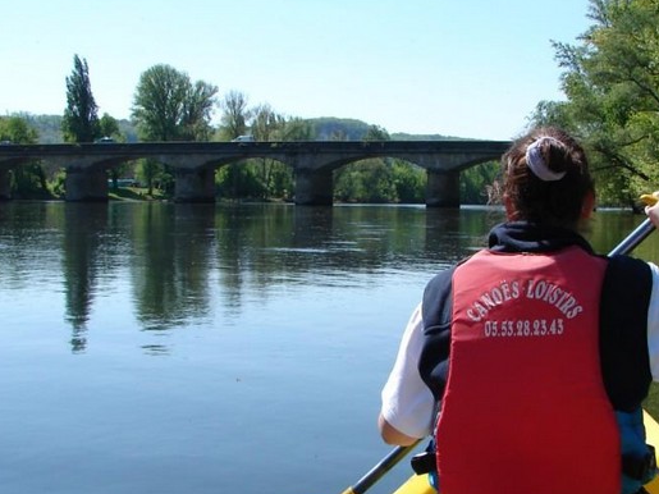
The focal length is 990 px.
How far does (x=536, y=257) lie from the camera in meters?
2.40

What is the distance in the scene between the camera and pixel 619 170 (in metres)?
37.8

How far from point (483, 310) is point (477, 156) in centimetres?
5788

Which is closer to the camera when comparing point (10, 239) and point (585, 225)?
point (585, 225)

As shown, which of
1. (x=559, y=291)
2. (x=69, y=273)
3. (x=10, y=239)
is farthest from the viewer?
(x=10, y=239)

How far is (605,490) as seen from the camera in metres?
2.35

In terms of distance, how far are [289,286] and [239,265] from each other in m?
3.47

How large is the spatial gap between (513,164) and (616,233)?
25.7m

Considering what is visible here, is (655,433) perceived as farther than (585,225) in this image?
Yes

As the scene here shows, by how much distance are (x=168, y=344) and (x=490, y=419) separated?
7.70 m

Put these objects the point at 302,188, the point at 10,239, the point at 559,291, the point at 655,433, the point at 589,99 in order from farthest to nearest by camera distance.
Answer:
the point at 302,188 → the point at 589,99 → the point at 10,239 → the point at 655,433 → the point at 559,291

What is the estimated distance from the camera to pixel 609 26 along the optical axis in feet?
126

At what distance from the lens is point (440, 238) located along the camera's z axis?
28.1m

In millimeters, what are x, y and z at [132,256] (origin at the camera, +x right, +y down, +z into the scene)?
(-3987, 195, 20041)

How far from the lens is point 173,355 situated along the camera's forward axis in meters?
9.27

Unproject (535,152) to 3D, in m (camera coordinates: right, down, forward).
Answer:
(0.51, -0.23, 2.45)

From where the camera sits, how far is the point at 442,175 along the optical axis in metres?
61.3

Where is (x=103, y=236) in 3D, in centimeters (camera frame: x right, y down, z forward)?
(-633, -30, 2770)

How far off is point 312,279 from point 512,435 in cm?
1369

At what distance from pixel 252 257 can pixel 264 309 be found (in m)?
7.86

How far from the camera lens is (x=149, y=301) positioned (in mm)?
12952

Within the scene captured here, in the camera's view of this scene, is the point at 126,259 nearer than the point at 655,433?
No

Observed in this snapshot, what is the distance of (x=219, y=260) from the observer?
19.3 metres
